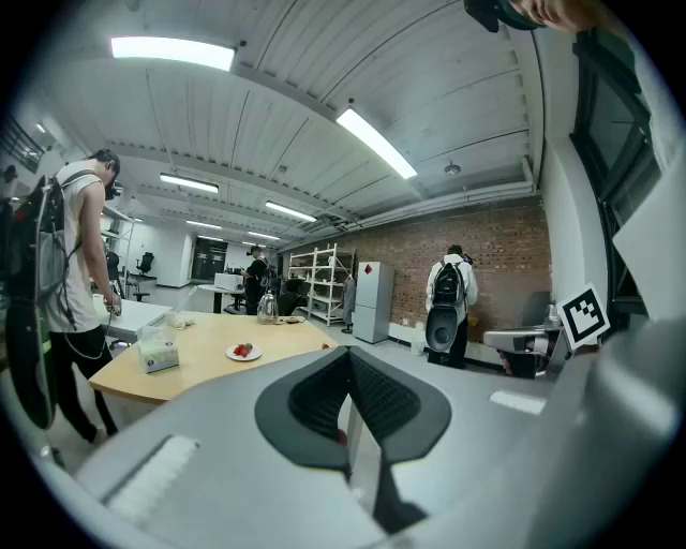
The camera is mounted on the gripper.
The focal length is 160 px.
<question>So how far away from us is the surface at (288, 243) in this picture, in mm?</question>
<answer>~5862 mm</answer>
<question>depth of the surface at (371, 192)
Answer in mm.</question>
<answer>~2979 mm</answer>
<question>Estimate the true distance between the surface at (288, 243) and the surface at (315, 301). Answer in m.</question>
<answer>~2.436 m</answer>
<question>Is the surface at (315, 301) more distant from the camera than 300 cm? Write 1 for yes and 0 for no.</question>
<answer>1</answer>
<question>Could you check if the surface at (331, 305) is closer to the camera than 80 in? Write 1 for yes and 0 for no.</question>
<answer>0</answer>
